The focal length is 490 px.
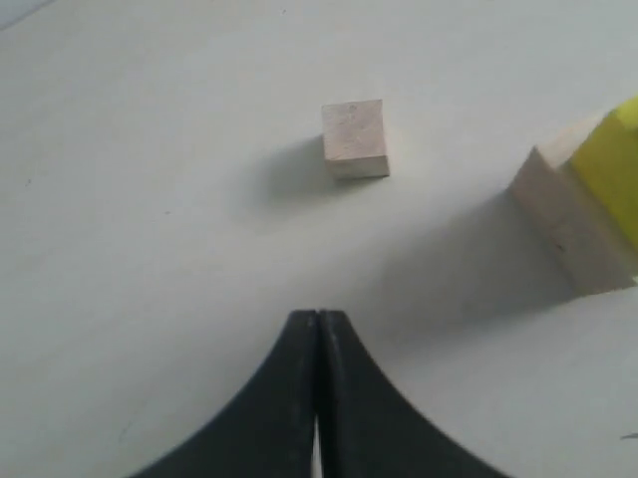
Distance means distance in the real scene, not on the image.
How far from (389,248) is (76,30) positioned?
30.9 cm

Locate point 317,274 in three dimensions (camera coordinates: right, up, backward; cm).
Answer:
(0.0, -3.8, -32.3)

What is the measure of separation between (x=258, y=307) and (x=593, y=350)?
0.662ft

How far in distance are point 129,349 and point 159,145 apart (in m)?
0.146

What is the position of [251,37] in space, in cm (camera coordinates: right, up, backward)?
(-4.9, 13.6, -37.3)

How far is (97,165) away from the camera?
0.370 m

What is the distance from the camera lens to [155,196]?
35.6 centimetres

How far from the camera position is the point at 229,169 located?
35.1cm

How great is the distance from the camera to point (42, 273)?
35.8 cm

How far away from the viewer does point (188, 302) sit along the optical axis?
13.14 inches

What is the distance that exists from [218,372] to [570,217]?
228 mm

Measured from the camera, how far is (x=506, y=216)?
1.018ft

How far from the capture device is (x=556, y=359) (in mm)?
286

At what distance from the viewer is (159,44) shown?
38.6 centimetres

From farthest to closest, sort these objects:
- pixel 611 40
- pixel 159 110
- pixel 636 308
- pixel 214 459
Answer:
pixel 159 110
pixel 611 40
pixel 636 308
pixel 214 459

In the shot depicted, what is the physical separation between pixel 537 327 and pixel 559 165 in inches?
4.14

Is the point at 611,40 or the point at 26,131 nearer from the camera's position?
the point at 611,40

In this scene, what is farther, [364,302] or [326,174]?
[326,174]

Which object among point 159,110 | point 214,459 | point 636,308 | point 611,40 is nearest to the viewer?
point 214,459

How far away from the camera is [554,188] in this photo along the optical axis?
255mm

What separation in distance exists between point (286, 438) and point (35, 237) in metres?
0.362

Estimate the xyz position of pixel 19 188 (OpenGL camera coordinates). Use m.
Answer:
(-0.227, 0.022, -0.378)
